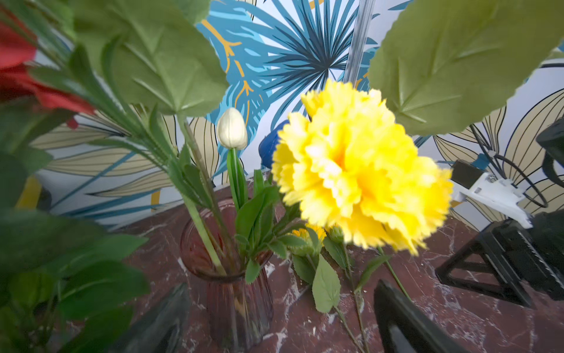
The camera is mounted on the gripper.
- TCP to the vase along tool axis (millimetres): 84
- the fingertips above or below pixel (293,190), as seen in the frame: below
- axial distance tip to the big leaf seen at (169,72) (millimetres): 70
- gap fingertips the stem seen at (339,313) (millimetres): 321
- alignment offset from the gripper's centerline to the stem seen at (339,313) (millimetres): right 102 and down 268
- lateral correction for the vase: left
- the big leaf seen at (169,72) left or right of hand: left
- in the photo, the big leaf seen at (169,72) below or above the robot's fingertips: above
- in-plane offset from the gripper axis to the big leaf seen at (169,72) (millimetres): left 68 and up 86
